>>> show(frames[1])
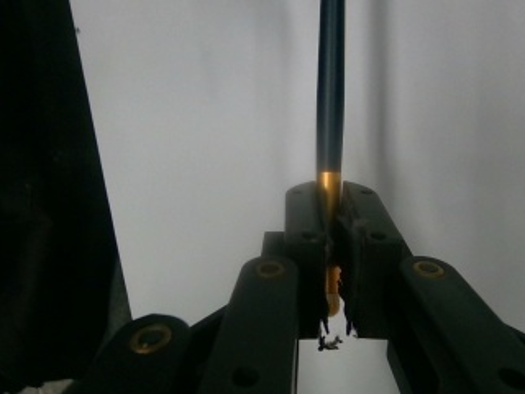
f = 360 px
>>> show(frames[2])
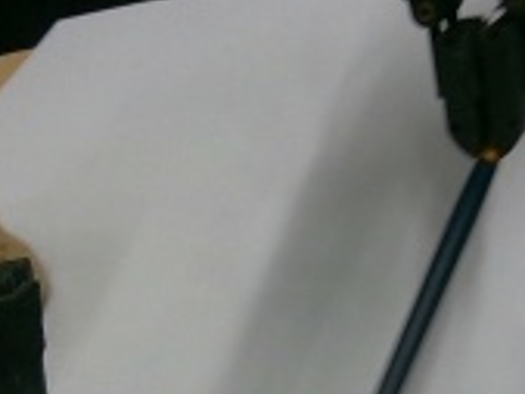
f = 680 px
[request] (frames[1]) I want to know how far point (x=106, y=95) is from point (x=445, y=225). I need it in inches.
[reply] ~6.9 inches
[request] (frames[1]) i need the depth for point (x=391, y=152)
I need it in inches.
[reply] ~6.2 inches
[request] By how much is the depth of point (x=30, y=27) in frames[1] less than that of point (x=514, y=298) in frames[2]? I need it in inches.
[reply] 2.0 inches
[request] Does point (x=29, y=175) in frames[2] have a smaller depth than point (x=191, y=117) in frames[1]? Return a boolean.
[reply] false
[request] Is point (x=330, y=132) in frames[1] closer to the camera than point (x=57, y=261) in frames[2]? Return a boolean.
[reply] true
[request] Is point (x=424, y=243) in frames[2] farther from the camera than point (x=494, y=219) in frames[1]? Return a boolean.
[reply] true
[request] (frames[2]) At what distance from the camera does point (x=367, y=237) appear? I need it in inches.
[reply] ~11.4 inches
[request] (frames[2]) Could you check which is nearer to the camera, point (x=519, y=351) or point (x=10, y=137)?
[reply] point (x=519, y=351)
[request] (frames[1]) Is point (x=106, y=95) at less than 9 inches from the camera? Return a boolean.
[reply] true
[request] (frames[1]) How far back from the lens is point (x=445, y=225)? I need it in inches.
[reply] ~6.1 inches
